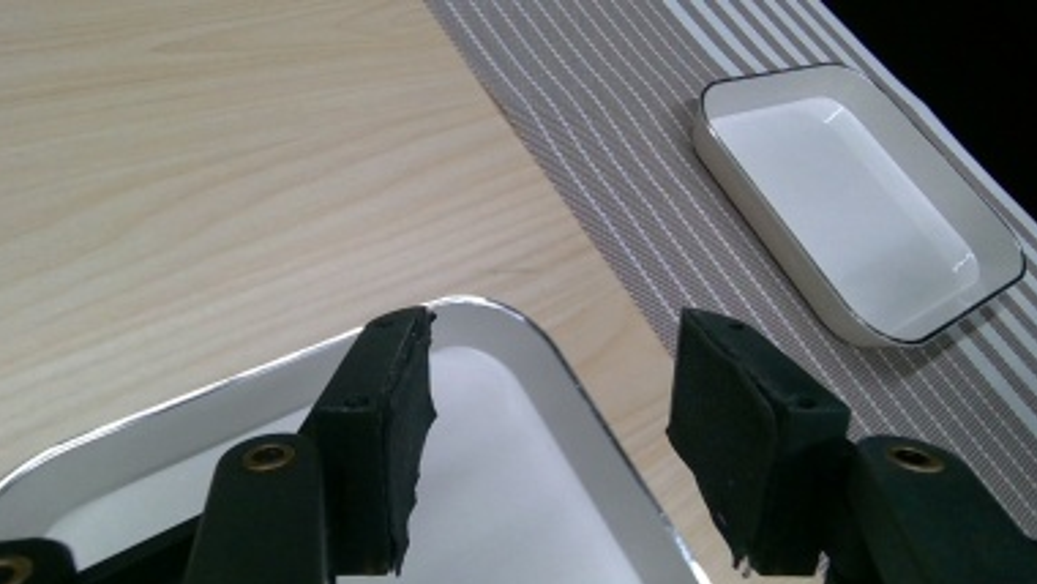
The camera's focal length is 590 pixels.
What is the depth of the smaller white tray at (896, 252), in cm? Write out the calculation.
Physical size ≈ 15.5 cm
Edges: (765, 75), (950, 322)
Size in the image = √((950 - 765)² + (322 - 75)²) = 309 px
Distance = focal length × physical size / size in the image = 590 × 15.5 / 309 = 29.6 cm
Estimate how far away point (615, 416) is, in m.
0.21
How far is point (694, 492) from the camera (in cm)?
20.2
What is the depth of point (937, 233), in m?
0.32
